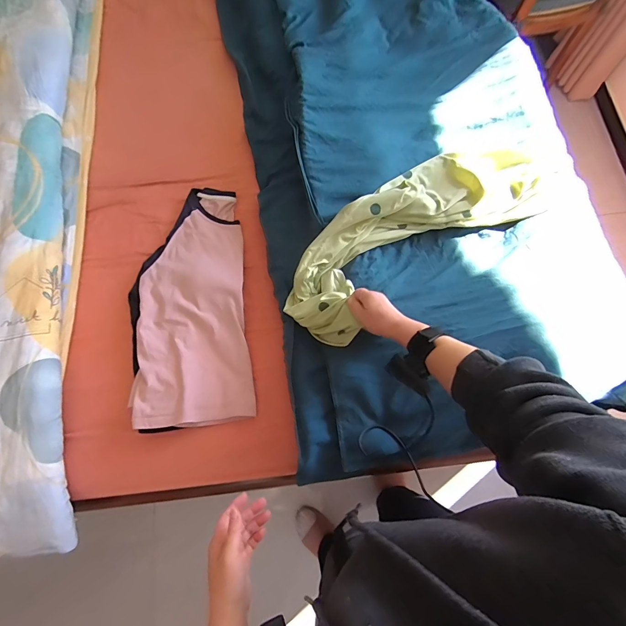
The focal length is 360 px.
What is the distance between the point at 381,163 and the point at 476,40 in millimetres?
437

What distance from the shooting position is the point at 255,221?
0.86 m

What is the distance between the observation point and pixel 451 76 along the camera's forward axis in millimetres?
867

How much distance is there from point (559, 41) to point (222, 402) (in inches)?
82.06

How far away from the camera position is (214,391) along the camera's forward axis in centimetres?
73.0

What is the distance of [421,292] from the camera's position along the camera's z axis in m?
0.72

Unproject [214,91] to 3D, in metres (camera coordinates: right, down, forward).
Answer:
(-0.266, -0.603, 0.973)

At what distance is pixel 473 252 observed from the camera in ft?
2.48

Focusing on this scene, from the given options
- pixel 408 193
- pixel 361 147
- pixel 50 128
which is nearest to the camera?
pixel 408 193

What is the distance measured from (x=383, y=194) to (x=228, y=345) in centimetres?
44.1

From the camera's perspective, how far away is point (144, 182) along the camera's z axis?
0.92m

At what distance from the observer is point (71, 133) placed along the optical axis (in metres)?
0.92

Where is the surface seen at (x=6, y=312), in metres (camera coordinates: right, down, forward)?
(-0.618, -0.001, 0.722)

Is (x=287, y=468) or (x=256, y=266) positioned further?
(x=256, y=266)

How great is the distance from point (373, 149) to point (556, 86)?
155.0 cm

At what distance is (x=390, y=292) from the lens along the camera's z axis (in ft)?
2.34

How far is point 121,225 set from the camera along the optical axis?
0.87 m

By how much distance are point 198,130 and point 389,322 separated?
76.6 centimetres

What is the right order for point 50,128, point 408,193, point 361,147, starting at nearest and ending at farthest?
point 408,193 → point 361,147 → point 50,128

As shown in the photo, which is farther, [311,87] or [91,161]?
[91,161]

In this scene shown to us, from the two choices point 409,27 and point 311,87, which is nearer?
point 311,87

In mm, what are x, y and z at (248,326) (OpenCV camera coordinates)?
(-140, 28, 779)

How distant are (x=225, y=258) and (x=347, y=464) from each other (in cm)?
49.5
